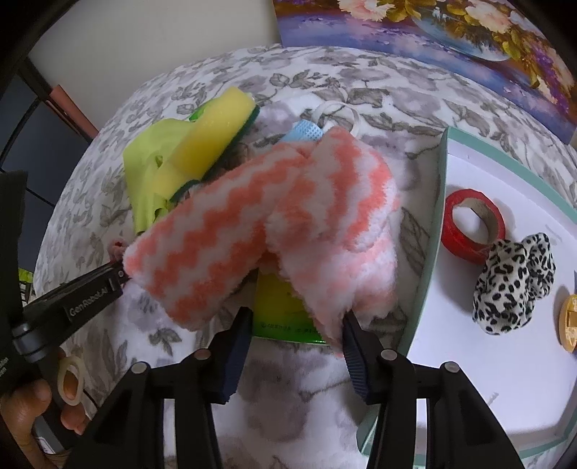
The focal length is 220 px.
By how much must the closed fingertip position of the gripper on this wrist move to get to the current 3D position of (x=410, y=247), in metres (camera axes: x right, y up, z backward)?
(0.078, 0.041, -0.005)

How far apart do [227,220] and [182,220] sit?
0.020m

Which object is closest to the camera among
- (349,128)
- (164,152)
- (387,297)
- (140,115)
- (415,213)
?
(387,297)

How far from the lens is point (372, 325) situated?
125 mm

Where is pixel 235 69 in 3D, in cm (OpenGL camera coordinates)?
(-9.7, 31.3, -27.0)

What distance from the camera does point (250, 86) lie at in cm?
23.5

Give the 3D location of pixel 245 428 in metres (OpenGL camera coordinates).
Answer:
(-0.032, -0.121, -0.116)

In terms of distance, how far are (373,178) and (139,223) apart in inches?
7.78

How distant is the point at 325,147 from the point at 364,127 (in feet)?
0.389

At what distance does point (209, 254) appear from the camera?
0.287 feet

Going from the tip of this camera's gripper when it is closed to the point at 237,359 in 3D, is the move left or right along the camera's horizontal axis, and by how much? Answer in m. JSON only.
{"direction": "left", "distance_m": 0.024}

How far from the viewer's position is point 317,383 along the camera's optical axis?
120 millimetres

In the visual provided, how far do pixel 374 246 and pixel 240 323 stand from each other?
0.246 ft

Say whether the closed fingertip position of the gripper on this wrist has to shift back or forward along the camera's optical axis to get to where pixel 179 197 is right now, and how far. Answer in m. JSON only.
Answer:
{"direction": "forward", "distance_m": 0.042}

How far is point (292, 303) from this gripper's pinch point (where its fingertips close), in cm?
1.2

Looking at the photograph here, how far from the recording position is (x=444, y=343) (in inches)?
4.26

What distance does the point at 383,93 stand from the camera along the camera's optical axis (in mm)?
175

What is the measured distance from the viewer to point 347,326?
0.322 ft

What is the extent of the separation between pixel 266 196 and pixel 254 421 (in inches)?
5.57

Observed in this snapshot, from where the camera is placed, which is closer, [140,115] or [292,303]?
[292,303]

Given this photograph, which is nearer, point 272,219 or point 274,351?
point 272,219

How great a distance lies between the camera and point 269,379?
0.414ft

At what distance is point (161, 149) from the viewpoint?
0.211m

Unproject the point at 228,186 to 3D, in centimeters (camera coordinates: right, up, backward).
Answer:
(-2.7, 2.8, -8.7)

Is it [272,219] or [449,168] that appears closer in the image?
[272,219]

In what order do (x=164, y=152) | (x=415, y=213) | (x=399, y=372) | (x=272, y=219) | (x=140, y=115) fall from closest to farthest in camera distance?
(x=399, y=372) < (x=272, y=219) < (x=415, y=213) < (x=164, y=152) < (x=140, y=115)

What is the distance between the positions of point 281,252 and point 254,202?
24mm
